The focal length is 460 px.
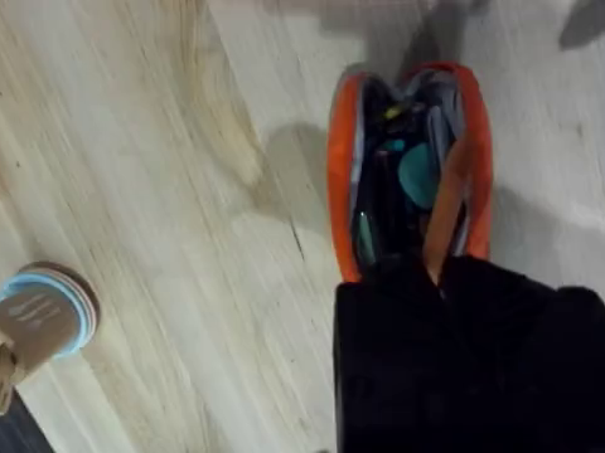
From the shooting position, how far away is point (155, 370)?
0.42 metres

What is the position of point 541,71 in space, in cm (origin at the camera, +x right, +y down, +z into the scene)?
(15.4, -10.0, 28.9)

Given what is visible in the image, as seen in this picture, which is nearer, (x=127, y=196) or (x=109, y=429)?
(x=127, y=196)

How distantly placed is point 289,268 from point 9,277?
249 mm

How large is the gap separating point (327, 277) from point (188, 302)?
0.397 ft

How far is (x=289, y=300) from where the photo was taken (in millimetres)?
373

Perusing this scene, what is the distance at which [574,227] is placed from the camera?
316mm

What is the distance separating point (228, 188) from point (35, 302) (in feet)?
0.57

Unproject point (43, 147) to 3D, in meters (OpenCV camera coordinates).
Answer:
(-0.199, -0.061, 0.367)

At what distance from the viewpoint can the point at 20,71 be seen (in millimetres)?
350

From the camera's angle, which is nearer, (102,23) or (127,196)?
(102,23)

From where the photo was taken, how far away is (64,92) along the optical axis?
1.147ft

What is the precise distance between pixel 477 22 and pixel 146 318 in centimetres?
34.2

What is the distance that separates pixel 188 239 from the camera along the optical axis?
0.37m

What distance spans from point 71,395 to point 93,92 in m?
0.29

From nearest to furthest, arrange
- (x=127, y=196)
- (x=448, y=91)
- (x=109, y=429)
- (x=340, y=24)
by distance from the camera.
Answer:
(x=448, y=91), (x=340, y=24), (x=127, y=196), (x=109, y=429)

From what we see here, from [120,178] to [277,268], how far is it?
14.0 cm

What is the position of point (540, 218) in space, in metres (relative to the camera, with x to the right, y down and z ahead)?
(0.170, -0.006, 0.318)

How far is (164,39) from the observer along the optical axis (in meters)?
0.32

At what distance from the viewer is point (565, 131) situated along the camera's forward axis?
0.977 feet

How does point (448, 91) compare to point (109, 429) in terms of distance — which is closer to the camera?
point (448, 91)

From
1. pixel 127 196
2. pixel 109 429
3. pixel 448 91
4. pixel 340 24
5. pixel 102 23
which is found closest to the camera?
pixel 448 91

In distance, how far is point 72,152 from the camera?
0.36 m
